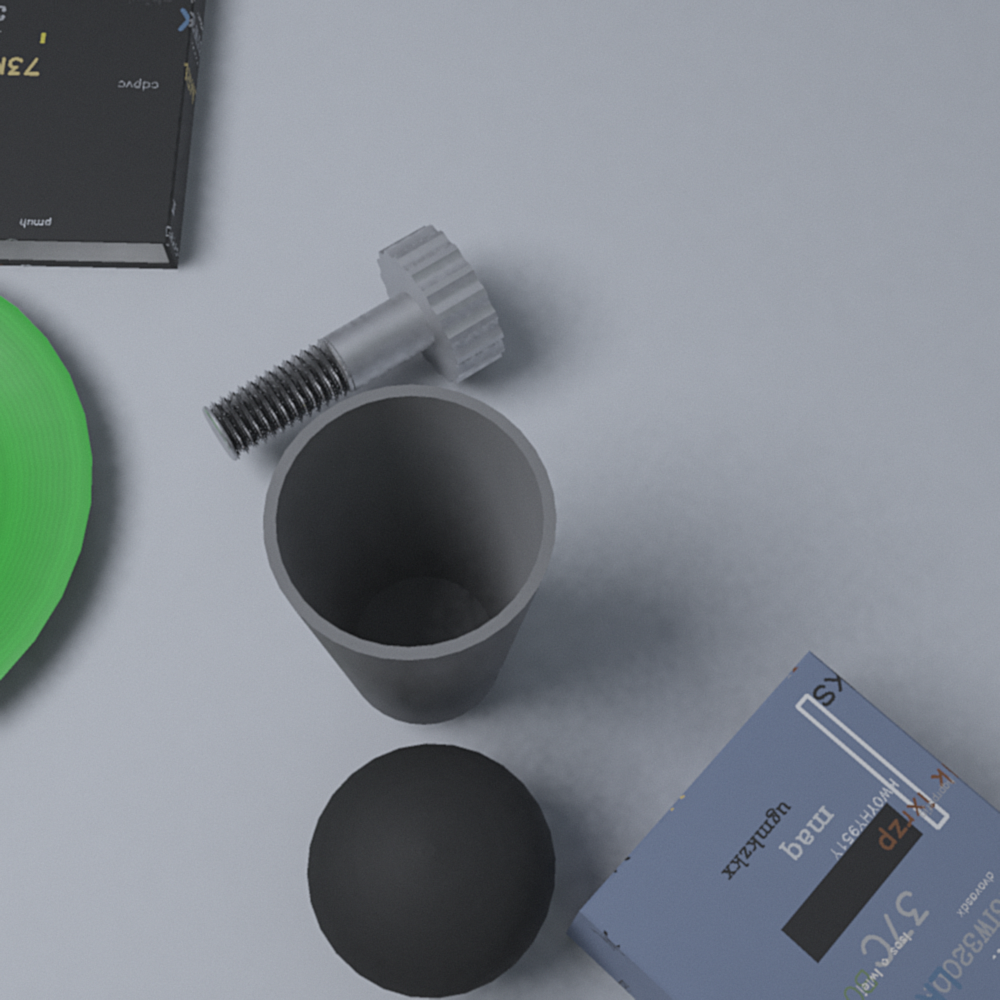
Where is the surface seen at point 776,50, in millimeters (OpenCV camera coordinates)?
(100, -162, 546)

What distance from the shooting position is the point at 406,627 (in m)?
0.46

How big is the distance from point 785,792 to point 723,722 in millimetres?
71

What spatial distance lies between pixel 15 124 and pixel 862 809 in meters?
0.35

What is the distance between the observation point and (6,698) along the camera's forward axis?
0.46 metres

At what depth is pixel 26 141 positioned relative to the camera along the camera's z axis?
0.51 metres

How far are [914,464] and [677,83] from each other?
16.3cm

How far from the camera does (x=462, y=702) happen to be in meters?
0.43

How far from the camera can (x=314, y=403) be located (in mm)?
464

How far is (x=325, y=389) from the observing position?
466 mm

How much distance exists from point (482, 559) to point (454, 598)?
32mm

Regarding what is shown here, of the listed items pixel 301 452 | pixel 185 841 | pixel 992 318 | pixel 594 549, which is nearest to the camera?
pixel 301 452

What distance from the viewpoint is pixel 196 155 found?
1.725 feet

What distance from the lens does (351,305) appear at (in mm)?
506

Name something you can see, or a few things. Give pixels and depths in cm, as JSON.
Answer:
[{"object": "cup", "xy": [412, 543], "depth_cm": 44.5}, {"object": "ball", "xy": [431, 870], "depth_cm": 37.5}]

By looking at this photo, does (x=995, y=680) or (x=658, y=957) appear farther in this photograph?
(x=995, y=680)

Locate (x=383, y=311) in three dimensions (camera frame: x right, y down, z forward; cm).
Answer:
(-3.6, -5.8, 46.8)

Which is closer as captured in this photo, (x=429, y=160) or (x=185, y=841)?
(x=185, y=841)
